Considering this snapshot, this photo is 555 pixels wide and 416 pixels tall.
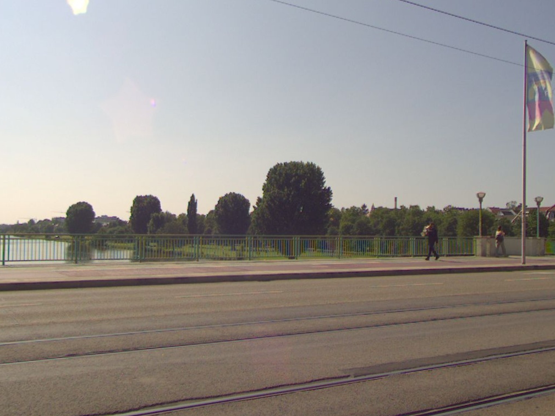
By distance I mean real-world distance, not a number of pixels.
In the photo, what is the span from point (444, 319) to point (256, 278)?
844 centimetres

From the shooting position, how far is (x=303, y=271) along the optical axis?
1848cm

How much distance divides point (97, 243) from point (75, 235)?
847 millimetres

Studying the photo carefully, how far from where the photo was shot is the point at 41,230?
1846 centimetres

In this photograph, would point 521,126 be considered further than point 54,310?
Yes

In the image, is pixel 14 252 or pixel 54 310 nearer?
pixel 54 310

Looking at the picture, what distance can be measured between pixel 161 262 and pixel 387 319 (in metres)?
12.0

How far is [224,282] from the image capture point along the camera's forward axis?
15.1 metres

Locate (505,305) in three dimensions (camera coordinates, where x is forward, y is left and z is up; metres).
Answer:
(10.35, -4.10, -1.72)

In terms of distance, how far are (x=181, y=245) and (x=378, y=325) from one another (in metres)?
14.8

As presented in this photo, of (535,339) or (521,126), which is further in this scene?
(521,126)

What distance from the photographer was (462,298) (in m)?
11.3

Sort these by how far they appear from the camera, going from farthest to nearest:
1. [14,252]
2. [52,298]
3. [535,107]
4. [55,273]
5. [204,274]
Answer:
[535,107] → [14,252] → [204,274] → [55,273] → [52,298]

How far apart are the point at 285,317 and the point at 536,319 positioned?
3821 millimetres

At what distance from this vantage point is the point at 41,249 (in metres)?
18.5

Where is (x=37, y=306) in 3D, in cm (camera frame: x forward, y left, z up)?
(957, 444, -176)

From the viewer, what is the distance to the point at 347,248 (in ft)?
87.6

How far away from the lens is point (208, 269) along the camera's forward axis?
16713 millimetres

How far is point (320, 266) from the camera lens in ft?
63.2

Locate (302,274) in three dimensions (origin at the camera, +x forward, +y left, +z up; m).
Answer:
(18.38, -0.80, -2.16)

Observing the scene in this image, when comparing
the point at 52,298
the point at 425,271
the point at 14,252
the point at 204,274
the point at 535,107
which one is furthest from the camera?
the point at 535,107

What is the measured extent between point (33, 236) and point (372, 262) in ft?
41.7

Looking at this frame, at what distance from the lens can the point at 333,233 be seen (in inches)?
1031
